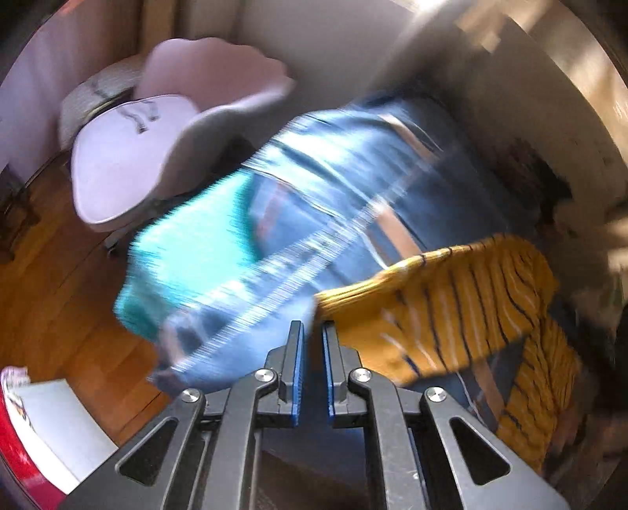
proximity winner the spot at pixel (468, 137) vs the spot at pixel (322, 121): the spot at pixel (322, 121)
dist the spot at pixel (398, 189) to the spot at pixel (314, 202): 8.9 centimetres
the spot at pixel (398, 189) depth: 20.2 centimetres
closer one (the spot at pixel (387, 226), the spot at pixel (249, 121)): the spot at pixel (387, 226)
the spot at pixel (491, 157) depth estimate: 31.1 centimetres
